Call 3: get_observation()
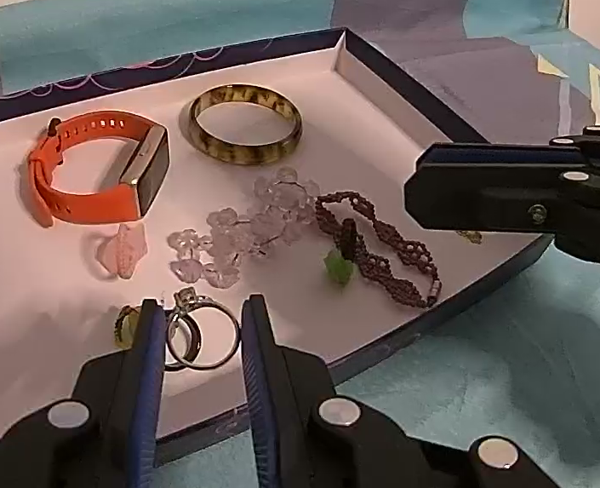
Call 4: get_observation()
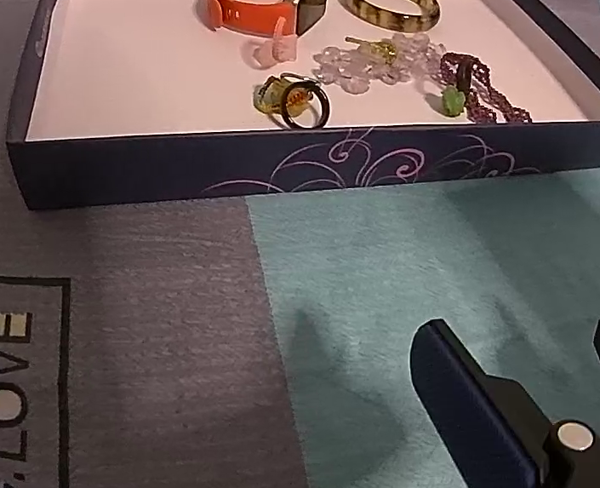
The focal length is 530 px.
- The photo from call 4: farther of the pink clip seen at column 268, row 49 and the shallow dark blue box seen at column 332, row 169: the pink clip
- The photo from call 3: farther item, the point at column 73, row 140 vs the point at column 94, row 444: the point at column 73, row 140
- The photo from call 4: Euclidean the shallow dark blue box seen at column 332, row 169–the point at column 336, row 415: 8.8 cm
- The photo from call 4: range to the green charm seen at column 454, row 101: 23.6 cm
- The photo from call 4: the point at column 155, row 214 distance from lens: 18.0 cm
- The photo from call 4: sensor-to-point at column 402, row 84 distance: 25.1 cm
